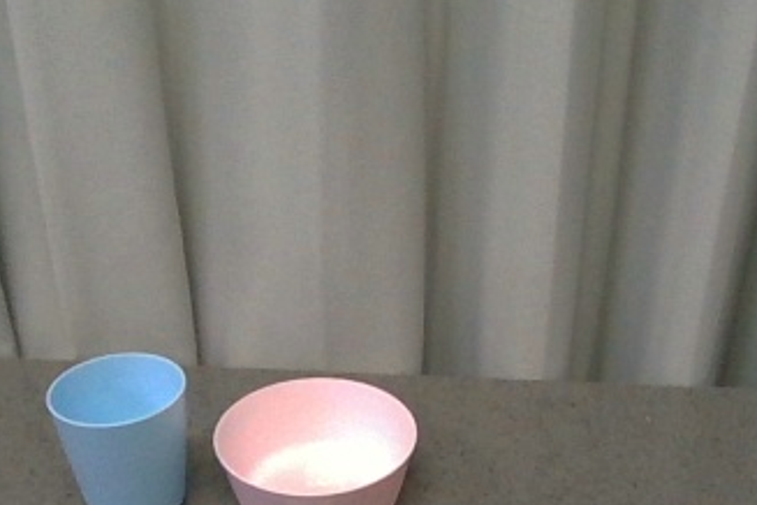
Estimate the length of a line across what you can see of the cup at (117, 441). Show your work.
Real size ~ 6.9 cm
Opposite edges: (61, 441), (186, 441)
Size in the image = 186 - 61 = 125 px
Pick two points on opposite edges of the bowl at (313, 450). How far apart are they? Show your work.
Real size ~ 11.4 cm
Opposite edges: (221, 459), (408, 459)
Size in the image = 408 - 221 = 187 px
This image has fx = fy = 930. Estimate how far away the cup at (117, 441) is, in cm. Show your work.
Depth = focal length * real size / size in the image = 930 * 6.9 / 125 = 51.3 cm
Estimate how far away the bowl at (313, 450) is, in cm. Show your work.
Depth = focal length * real size / size in the image = 930 * 11.4 / 187 = 56.7 cm
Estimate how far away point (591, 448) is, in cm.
61.7
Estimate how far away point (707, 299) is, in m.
0.661
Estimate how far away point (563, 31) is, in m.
0.569
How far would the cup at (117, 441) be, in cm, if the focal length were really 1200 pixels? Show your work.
Depth = focal length * real size / size in the image = 1200 * 6.9 / 125 = 66.2 cm
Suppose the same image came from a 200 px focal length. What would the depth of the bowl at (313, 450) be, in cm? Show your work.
Depth = focal length * real size / size in the image = 200 * 11.4 / 187 = 12.2 cm
